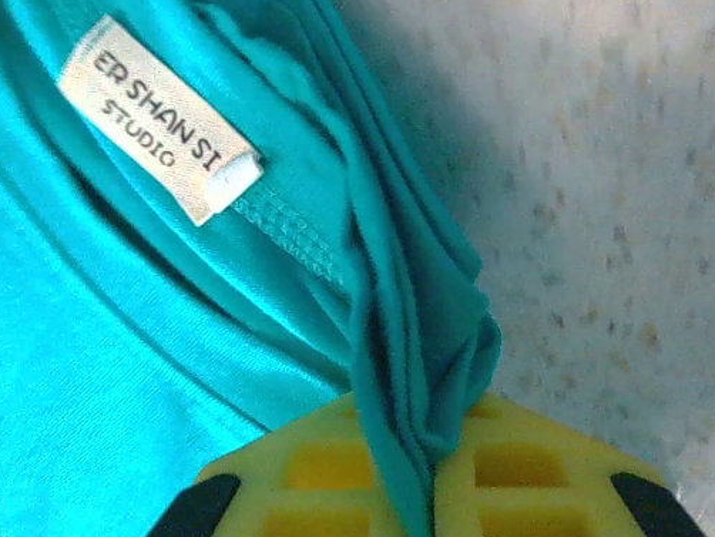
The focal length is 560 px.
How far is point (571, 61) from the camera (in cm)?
10.0
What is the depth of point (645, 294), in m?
0.100
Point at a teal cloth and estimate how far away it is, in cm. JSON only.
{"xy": [413, 358], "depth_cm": 7.5}
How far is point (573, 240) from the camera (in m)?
0.104
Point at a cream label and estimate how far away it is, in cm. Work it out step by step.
Position in the image: (160, 118)
Opposite edges: (127, 153), (190, 87)
Apparent size = sqrt((190 - 127)**2 + (153 - 87)**2) = 91 px
Physical size ~ 1.5 cm
Depth = focal length * physical size / apparent size = 560 * 1.5 / 91 = 9.2 cm
